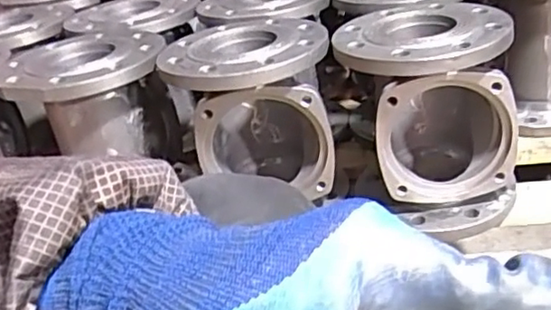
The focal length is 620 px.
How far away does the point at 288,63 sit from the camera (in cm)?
64.1

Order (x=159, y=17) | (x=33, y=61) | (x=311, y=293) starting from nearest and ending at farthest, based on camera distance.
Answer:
(x=311, y=293), (x=33, y=61), (x=159, y=17)

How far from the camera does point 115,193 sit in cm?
22.4

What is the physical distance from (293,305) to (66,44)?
0.74 m

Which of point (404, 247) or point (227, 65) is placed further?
point (227, 65)

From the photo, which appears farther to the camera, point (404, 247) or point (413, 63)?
point (413, 63)

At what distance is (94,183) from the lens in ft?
0.72

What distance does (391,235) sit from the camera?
183 mm

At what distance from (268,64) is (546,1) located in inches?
15.15

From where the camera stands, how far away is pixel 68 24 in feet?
2.95

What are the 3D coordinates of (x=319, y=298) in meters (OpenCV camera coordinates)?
(0.012, 0.037, 0.163)

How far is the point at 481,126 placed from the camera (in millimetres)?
732

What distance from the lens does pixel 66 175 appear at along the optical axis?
0.693 feet

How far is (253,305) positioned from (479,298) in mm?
62

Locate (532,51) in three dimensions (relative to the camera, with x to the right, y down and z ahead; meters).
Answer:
(0.354, -0.143, 0.814)

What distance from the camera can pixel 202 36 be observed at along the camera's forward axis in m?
0.77

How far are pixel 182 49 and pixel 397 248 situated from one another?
58.8 cm

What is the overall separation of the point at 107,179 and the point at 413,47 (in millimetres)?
449

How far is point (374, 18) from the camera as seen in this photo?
715 millimetres

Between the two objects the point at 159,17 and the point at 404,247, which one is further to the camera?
the point at 159,17

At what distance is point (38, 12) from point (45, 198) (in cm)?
87.3

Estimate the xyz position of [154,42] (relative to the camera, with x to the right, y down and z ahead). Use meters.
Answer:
(-0.147, -0.137, 0.768)

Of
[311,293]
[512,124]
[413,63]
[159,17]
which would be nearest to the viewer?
[311,293]
